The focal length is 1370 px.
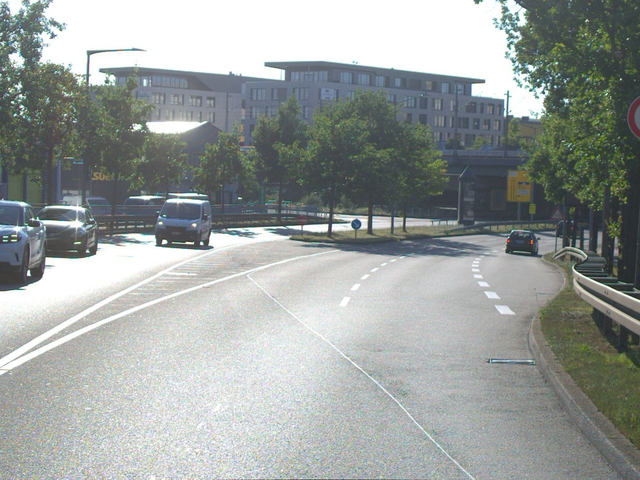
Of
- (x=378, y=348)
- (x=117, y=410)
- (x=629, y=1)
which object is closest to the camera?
(x=117, y=410)

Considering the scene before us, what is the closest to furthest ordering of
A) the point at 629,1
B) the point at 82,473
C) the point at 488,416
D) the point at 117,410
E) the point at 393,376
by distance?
the point at 82,473, the point at 117,410, the point at 488,416, the point at 393,376, the point at 629,1

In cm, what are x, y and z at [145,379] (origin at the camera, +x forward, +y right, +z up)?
(1248, -159, -126)

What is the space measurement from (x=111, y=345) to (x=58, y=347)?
0.68 meters

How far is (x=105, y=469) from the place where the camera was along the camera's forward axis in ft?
26.9

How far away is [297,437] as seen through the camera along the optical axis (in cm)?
972

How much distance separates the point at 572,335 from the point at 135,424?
29.5 feet

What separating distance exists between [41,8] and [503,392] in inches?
1380

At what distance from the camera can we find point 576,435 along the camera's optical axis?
33.7ft

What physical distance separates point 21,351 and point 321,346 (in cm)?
391

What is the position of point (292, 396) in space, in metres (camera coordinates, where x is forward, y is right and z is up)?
(11.76, -0.24, -1.34)

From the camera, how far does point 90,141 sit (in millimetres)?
59808

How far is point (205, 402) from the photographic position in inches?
439

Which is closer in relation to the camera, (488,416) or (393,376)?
(488,416)

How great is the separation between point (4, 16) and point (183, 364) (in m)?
32.7

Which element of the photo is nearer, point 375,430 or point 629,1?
point 375,430

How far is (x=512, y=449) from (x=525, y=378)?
4.65m

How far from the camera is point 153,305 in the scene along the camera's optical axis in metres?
22.3

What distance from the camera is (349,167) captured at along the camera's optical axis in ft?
259

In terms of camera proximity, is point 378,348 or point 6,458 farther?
point 378,348

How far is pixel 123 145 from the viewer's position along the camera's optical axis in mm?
71165

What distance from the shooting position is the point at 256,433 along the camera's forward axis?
387 inches

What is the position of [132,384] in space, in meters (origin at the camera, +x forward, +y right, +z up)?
(12.12, -1.66, -1.27)
